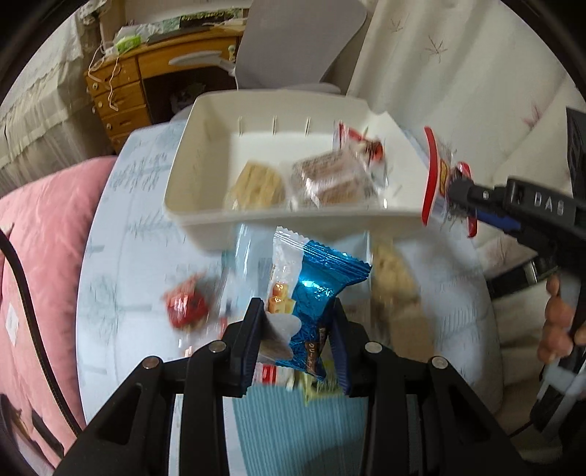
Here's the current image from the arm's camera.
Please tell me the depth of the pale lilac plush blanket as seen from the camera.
I don't see the pale lilac plush blanket anywhere in the frame.
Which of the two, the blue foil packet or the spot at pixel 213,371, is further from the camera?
The blue foil packet, I'd say.
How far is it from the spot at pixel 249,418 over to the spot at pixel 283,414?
Approximately 3.5 cm.
